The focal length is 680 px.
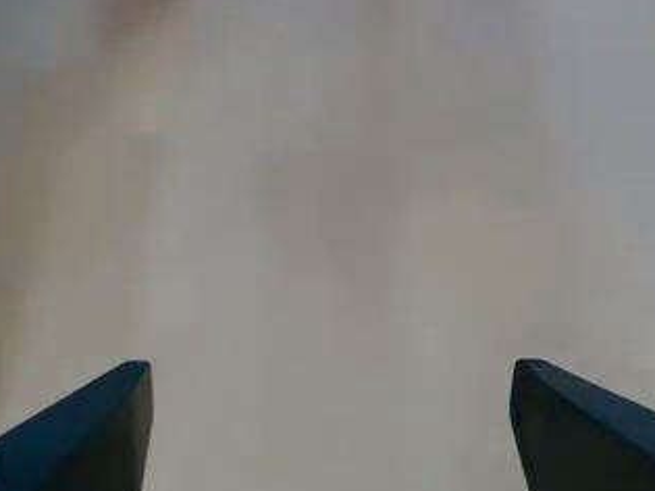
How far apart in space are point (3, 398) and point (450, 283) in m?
0.164

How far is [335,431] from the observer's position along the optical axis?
20.7 cm

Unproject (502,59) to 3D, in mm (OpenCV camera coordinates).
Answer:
(64, -69, 259)

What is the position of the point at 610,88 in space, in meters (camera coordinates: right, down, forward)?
(0.097, -0.054, 0.244)

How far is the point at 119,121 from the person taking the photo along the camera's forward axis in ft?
0.935

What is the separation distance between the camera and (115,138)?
0.281m

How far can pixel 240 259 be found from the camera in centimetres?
24.2

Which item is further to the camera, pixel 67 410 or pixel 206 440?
pixel 206 440

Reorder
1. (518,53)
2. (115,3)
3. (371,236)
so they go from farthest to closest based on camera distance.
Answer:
(115,3), (518,53), (371,236)

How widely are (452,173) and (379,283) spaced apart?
0.048m

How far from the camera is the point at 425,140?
0.818 ft

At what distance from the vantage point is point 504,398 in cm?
20.2

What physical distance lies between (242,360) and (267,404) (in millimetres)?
18

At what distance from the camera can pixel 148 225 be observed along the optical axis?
25.6 cm

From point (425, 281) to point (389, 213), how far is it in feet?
0.096

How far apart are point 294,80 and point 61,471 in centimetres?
22.6

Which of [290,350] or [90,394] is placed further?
[290,350]

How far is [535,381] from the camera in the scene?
0.099 m

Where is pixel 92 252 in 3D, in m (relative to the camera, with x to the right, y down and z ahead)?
(-0.092, 0.003, 0.256)

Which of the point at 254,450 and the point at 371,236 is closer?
the point at 254,450

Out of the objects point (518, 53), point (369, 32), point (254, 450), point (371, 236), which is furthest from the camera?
point (369, 32)

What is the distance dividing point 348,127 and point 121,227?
0.096 meters

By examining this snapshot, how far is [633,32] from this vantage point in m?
0.253
